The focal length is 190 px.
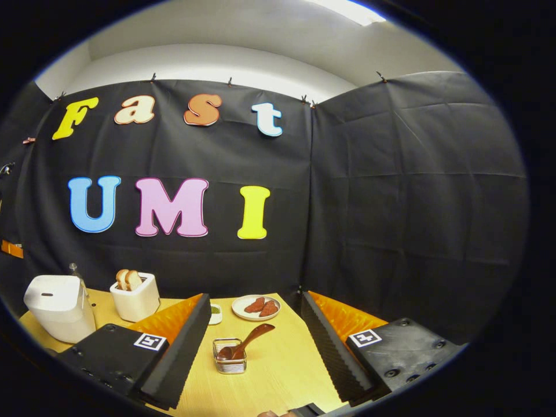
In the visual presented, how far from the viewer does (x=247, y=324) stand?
0.536 metres

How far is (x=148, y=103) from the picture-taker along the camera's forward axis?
0.668 meters

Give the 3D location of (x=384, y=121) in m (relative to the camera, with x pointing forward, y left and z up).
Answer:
(0.712, -0.544, 0.486)

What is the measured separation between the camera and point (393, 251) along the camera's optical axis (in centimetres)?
67.0

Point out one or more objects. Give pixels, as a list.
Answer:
- wire chopstick holder (229, 357)

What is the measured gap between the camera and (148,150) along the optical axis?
2.340 ft

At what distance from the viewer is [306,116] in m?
1.136

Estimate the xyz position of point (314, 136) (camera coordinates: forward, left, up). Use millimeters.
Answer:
(1151, -256, 548)

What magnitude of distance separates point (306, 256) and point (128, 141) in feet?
4.174

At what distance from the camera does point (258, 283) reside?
0.974 metres

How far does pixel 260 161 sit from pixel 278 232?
0.464 meters

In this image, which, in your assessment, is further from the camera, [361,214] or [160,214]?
[361,214]

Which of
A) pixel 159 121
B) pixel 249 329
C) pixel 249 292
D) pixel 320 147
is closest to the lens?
pixel 249 329

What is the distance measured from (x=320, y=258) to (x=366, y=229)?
1.152 ft

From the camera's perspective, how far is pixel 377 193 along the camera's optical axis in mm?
770

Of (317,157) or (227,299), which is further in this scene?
(317,157)

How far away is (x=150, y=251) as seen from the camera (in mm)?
710

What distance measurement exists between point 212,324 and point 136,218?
0.636 m
